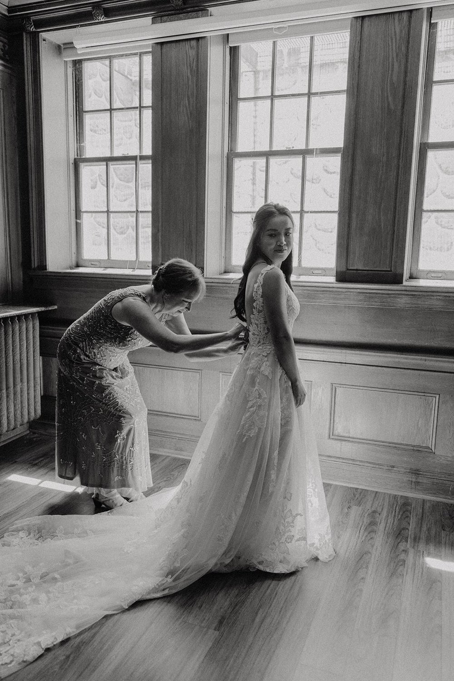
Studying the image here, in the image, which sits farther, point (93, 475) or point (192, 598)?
point (93, 475)

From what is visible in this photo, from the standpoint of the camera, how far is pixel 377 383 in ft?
10.9

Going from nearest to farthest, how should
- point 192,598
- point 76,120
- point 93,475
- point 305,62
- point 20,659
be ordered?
point 20,659, point 192,598, point 93,475, point 305,62, point 76,120

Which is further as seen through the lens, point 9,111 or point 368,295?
point 9,111

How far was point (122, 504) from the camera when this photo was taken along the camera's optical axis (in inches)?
118

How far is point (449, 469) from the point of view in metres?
3.23

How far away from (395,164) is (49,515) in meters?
2.86

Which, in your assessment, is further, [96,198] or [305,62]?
[96,198]

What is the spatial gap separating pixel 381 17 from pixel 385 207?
1112 millimetres

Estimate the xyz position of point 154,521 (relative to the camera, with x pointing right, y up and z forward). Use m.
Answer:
(-0.36, -0.91, 2.62)

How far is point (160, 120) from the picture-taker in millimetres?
3703

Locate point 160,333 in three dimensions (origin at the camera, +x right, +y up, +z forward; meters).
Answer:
(-0.32, 0.03, 2.54)

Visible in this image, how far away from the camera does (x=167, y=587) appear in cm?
224

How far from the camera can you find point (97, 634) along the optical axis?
6.58 ft

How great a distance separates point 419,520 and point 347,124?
2.41m

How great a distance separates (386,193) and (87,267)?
247 cm

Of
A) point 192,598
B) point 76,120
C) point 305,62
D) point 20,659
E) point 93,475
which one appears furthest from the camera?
point 76,120

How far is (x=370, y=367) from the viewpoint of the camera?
331cm

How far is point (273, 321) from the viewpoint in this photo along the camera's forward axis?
93.9 inches

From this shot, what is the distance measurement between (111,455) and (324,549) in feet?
4.01

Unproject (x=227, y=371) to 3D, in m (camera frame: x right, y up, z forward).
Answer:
(0.00, -0.22, 3.71)

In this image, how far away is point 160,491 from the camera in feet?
10.5

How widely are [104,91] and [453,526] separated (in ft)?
12.9
